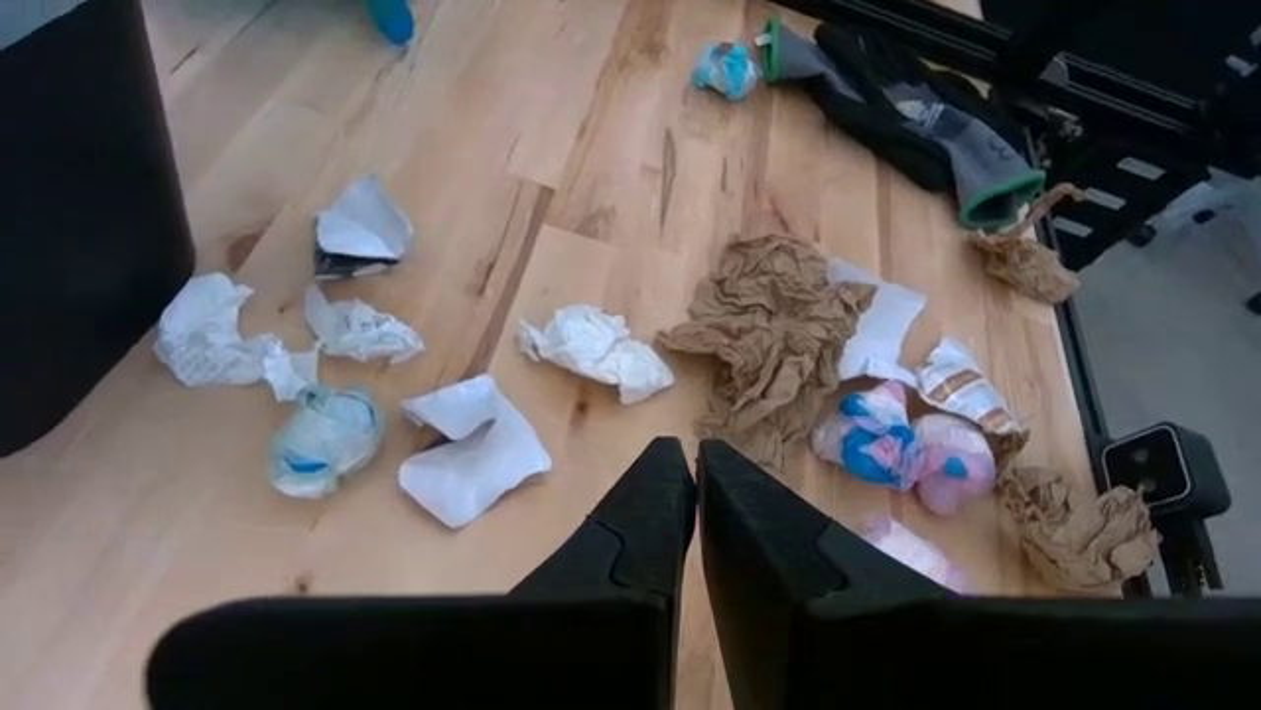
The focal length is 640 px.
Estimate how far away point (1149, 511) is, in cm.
34.5
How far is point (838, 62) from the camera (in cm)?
53.7
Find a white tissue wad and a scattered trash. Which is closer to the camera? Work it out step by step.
White tissue wad: at (458, 476), depth ≈ 28.0 cm
Scattered trash: at (326, 444), depth ≈ 25.1 cm
Compare the depths: 25.1 < 28.0
Closer to the camera: scattered trash
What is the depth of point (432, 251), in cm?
35.2
